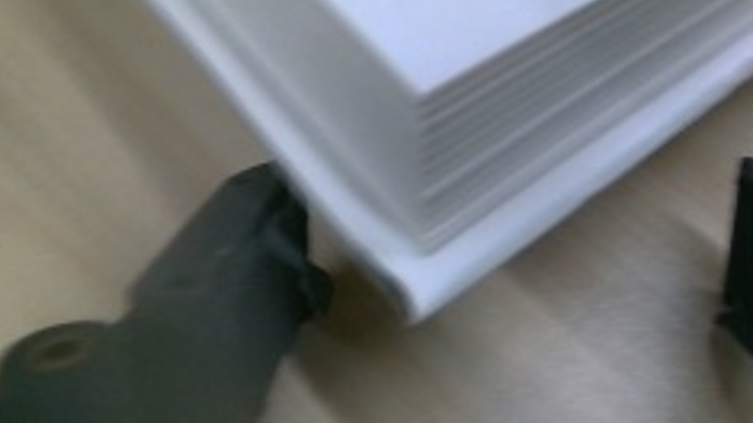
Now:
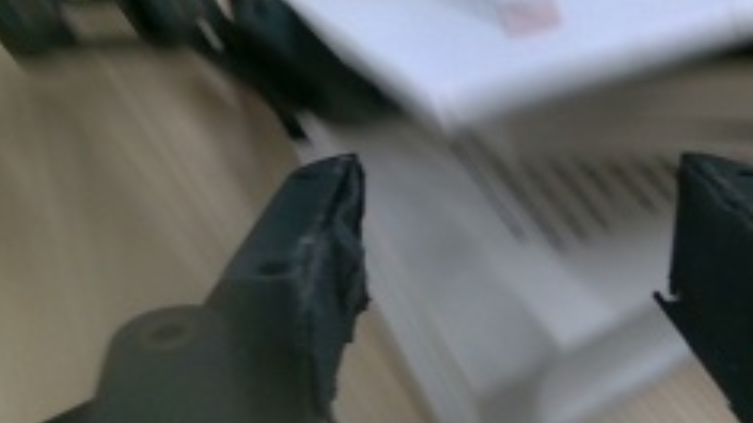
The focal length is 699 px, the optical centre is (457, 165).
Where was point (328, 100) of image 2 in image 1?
moved
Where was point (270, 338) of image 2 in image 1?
on the gripper
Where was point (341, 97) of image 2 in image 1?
moved
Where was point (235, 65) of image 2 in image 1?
moved
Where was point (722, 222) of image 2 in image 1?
on the gripper
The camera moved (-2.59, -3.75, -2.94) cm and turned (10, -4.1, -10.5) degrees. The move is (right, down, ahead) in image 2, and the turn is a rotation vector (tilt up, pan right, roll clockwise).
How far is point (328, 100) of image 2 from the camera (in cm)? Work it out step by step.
In image 1: it moved, so can't triangulate
Depth by eye: about 13.6 cm
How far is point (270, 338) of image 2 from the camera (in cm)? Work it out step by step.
In image 1: it moves with the camera, so can't triangulate
Depth by eye: about 7.3 cm
